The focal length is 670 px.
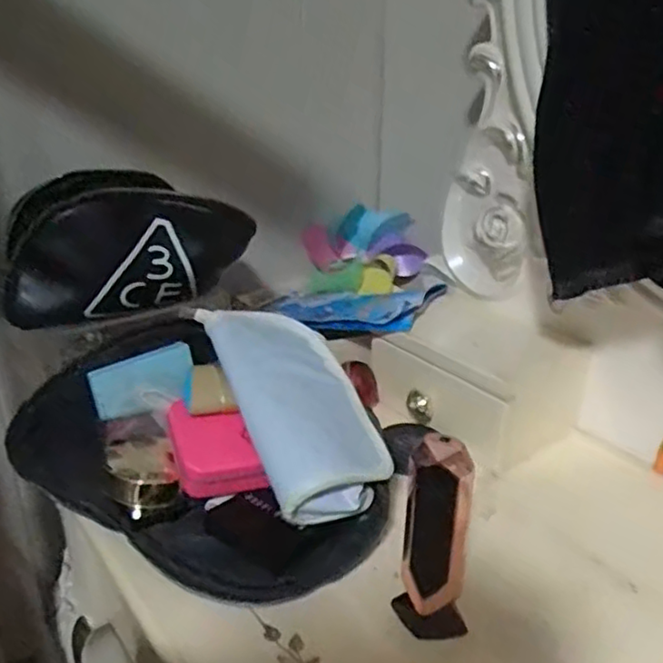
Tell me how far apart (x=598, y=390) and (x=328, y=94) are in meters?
0.462

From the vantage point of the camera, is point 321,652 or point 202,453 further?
point 202,453

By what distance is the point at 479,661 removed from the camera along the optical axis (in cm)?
43.0

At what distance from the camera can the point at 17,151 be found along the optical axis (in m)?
0.666

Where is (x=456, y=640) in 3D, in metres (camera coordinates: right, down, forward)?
(0.083, 0.206, 0.443)

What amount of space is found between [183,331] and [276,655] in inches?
11.35

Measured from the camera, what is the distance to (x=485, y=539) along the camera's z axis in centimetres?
51.2

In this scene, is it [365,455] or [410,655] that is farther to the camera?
[365,455]

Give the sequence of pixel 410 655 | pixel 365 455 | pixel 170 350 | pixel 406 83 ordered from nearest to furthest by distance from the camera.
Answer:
pixel 410 655
pixel 365 455
pixel 170 350
pixel 406 83

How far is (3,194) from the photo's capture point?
0.675 meters

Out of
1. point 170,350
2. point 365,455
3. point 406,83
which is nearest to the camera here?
point 365,455

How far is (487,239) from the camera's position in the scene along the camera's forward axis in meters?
0.683

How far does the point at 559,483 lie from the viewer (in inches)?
23.63

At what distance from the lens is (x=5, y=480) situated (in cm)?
73.2

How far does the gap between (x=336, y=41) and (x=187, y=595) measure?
62.5 cm

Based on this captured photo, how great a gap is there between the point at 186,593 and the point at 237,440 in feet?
0.402

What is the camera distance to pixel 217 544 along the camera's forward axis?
0.500 meters

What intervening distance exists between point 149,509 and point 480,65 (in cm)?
50.8

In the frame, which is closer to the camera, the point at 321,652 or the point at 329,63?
the point at 321,652

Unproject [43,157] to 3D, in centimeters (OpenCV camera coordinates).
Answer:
(-31.3, -18.9, 72.2)

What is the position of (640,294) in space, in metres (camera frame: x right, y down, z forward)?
(0.272, -0.032, 0.585)

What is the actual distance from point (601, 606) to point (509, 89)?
0.451 meters

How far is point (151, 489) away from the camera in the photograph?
0.540m
